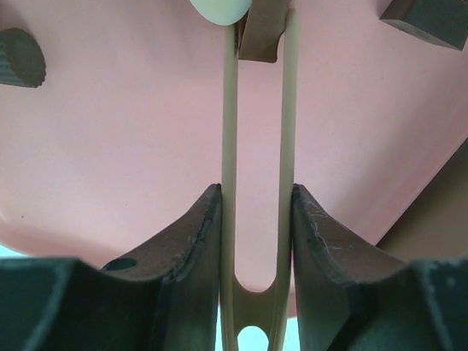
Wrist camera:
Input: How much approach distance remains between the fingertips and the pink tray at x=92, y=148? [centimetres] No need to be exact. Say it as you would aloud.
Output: Four centimetres.
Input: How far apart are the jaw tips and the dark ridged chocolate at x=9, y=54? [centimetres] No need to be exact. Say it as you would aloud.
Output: Eleven centimetres.
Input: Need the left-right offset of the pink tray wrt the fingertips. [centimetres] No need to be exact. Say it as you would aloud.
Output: Left by nine centimetres.
